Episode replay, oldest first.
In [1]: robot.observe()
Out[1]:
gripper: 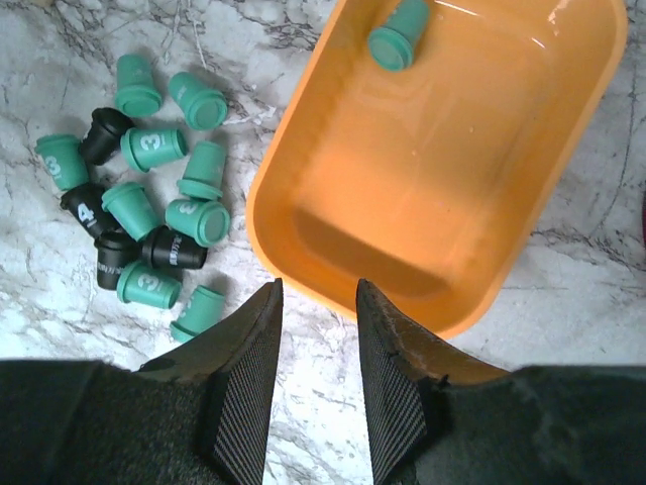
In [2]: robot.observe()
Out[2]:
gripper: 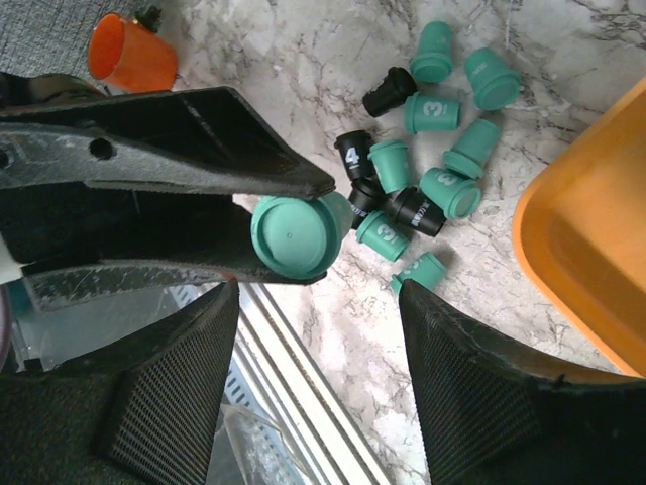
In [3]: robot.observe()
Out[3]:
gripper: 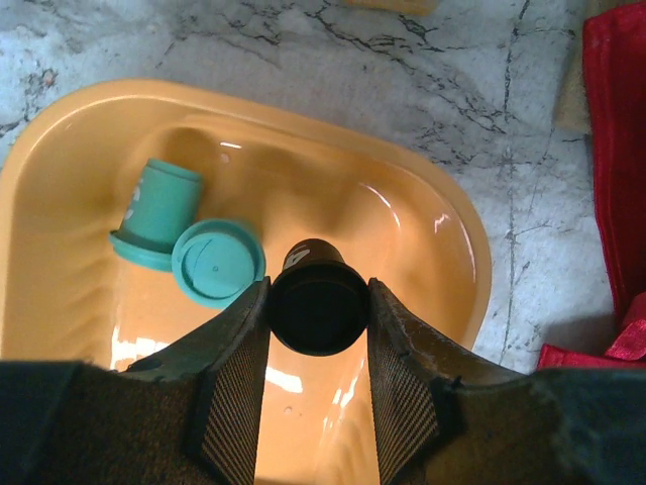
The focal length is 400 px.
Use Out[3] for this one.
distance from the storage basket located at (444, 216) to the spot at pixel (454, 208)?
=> 14 mm
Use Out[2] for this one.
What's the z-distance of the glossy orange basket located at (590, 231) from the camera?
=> 286 mm
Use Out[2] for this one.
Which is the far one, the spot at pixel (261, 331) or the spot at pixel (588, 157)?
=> the spot at pixel (261, 331)
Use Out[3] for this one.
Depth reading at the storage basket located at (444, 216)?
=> 141 mm
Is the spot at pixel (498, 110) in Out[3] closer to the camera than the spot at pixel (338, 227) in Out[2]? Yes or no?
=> no
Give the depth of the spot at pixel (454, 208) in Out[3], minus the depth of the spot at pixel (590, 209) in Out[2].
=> -158 mm
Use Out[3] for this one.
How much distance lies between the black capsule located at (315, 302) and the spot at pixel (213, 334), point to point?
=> 44 mm
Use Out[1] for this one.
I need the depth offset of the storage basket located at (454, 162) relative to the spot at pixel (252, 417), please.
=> 209 mm
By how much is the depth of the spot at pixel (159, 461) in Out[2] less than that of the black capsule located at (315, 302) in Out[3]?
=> 51 mm
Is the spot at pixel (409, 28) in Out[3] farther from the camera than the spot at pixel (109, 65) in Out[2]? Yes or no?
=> no
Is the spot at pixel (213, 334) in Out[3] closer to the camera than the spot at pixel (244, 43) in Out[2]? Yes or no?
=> yes
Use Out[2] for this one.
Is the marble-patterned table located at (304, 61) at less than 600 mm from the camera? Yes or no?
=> yes
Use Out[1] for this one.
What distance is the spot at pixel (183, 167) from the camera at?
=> 335 mm
